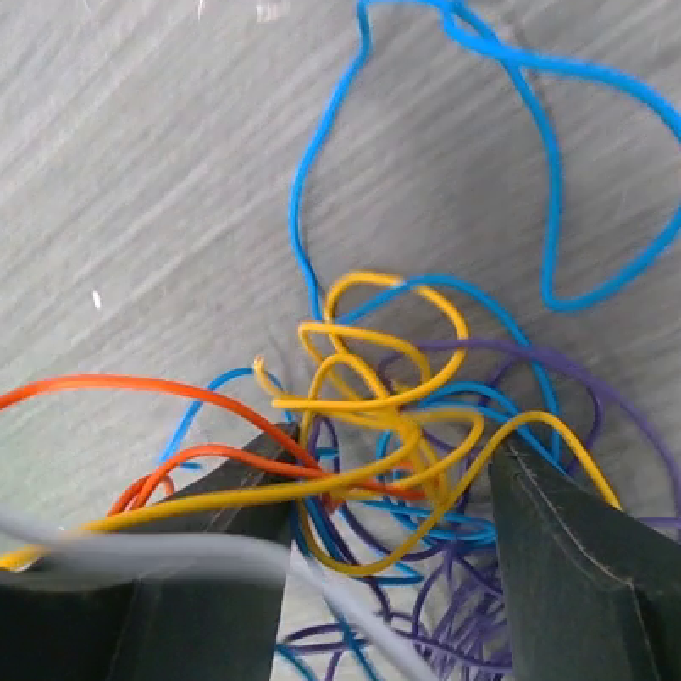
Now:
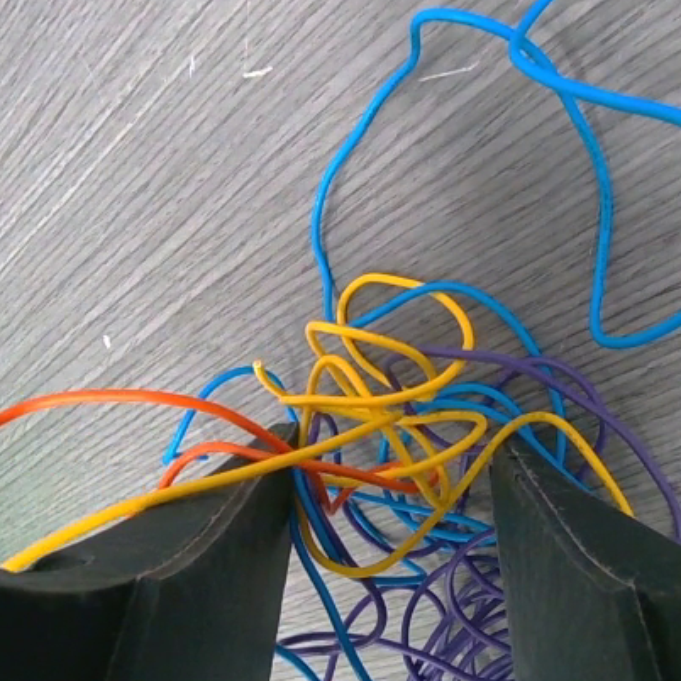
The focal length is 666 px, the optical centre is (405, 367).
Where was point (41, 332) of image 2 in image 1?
[26, 291]
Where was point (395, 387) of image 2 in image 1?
moved
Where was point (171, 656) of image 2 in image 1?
on the gripper
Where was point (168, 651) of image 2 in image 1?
on the gripper
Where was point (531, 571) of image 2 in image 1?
on the gripper
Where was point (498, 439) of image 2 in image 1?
on the gripper
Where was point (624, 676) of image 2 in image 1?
on the gripper
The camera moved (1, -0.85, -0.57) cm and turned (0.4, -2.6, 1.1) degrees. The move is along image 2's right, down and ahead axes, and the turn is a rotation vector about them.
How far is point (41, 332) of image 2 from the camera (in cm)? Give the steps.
Match in image 1: (26, 291)
Lens distortion: small
Without the rotation = (26, 291) rotated by (-0.4, 2.6, -1.1) degrees = (64, 304)
Shift in y = 304 - 332 = -28 px
Pixels from centre = 304 - 367 = -63 px
Depth = (focal length × move down - pixels from centre × move ahead) / shift = (666 × (-0.85) - (-63) × (-0.57)) / (-28) = (-566.1 - 35.91) / (-28) = -602.01 / (-28) = 21.5 cm
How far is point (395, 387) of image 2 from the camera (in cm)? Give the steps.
Match in image 1: it moved, so can't triangulate
Estimated depth ≈ 15.2 cm
